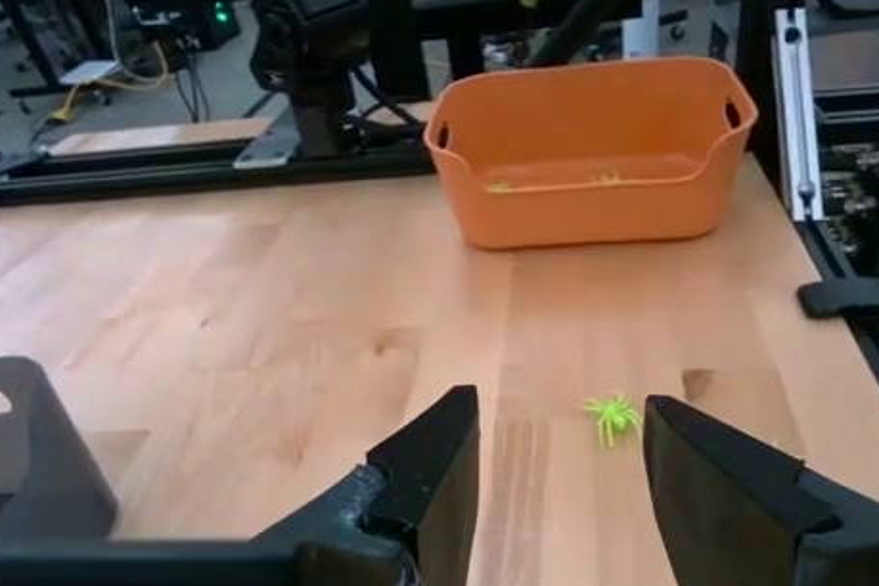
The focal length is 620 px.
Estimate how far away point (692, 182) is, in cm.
37.7
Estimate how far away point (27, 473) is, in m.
0.236
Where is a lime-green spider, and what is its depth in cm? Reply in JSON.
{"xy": [617, 416], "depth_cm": 29.9}
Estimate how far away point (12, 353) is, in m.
0.405
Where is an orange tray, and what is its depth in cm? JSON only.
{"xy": [588, 154], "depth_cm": 49.8}
